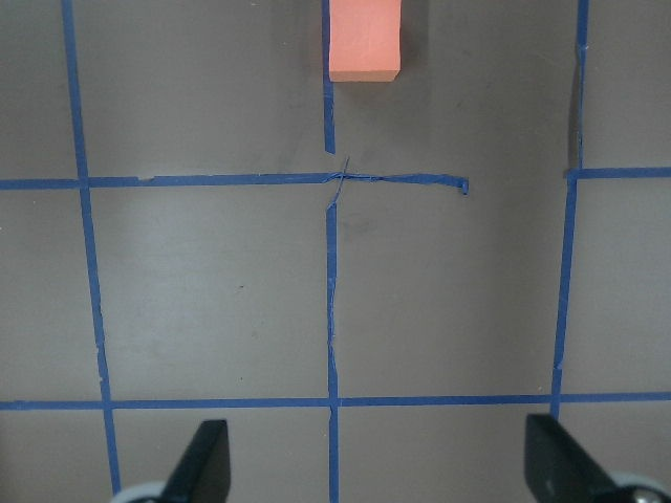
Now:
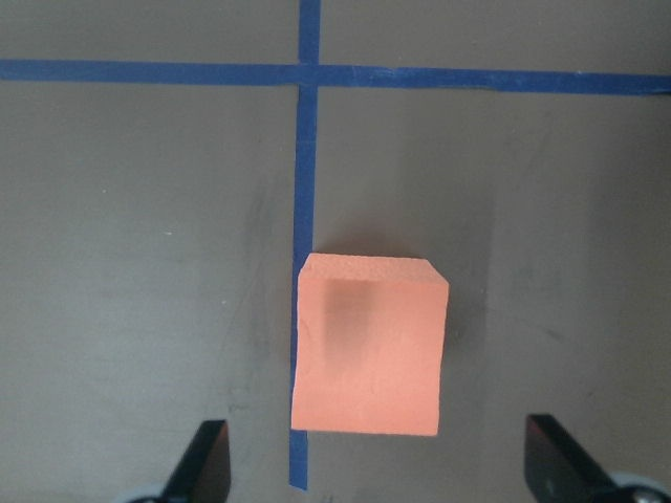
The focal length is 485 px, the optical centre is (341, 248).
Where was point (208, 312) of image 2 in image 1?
[276, 49]
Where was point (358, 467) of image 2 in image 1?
[363, 138]
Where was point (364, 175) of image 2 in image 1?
out of view
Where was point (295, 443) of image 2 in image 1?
[327, 125]
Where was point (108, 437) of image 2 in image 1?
[223, 128]
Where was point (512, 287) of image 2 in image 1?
[441, 23]
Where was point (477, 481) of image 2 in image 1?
[430, 141]
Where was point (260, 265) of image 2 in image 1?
[304, 19]
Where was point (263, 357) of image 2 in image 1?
[308, 74]
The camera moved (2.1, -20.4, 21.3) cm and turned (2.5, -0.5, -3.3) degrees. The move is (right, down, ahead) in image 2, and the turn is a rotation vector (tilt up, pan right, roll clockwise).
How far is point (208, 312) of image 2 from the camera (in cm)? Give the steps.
Match in image 1: (276, 49)
Lens distortion: small
With the camera's turn undone = (276, 49) rotated by (-2.5, 0.5, 3.3) degrees = (292, 70)
Parallax in y = 70 - 312 = -242 px
Pixels from centre = 70 - 248 = -178 px
Depth = (focal length * move down - pixels from centre * move ahead) / parallax = (485 * (-20.4) - (-178) * 21.3) / (-242) = (-9894 - (-3791.4)) / (-242) = -6102.6 / (-242) = 25.2 cm
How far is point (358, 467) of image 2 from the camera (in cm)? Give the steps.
Match in image 1: (363, 138)
Lens distortion: small
With the camera's turn undone = (363, 138) rotated by (-2.5, 0.5, 3.3) degrees = (373, 162)
Parallax in y = 162 - 467 = -305 px
Pixels from centre = 162 - 248 = -86 px
Depth = (focal length * move down - pixels from centre * move ahead) / parallax = (485 * (-20.4) - (-86) * 21.3) / (-305) = (-9894 - (-1831.8)) / (-305) = -8062.2 / (-305) = 26.4 cm
